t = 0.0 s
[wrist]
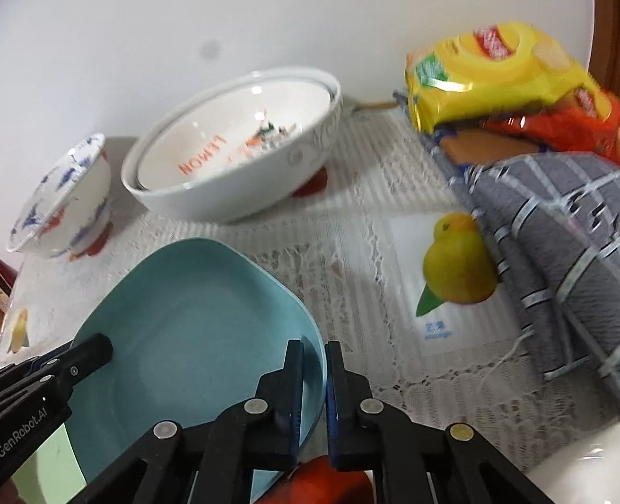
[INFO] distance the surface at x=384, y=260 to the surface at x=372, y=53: 9.8 inches
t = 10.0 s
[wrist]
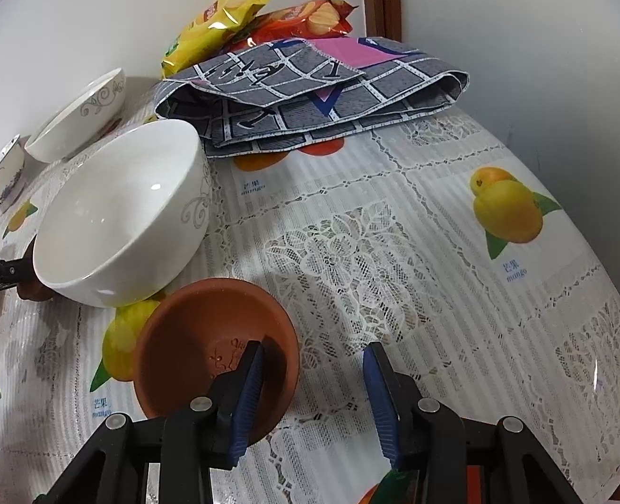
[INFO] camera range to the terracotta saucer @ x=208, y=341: 4.9 inches
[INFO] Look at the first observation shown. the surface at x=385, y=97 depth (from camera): 12.1 inches
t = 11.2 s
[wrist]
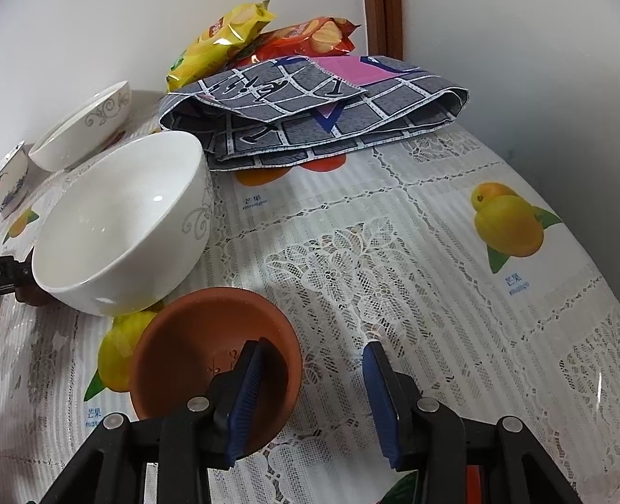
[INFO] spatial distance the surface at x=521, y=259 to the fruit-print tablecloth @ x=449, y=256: 1.9 inches
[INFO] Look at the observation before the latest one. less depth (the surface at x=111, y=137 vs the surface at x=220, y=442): the surface at x=220, y=442
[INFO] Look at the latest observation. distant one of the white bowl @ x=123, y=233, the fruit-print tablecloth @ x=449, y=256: the white bowl
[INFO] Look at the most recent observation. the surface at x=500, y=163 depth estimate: 7.7 inches
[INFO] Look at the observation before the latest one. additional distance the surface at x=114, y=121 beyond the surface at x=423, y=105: 5.4 inches
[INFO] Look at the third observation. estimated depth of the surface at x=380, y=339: 4.9 inches
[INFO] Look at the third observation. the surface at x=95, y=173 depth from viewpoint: 6.2 inches
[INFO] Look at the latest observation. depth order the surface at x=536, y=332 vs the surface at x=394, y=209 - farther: the surface at x=394, y=209
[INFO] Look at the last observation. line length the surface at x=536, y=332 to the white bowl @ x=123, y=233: 10.2 inches
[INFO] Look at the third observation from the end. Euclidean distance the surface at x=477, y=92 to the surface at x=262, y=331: 9.4 inches
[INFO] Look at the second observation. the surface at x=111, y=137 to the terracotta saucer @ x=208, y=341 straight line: 12.6 inches
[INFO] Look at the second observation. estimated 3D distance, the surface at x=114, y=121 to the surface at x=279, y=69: 11.0 inches
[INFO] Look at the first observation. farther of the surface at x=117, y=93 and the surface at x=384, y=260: the surface at x=117, y=93
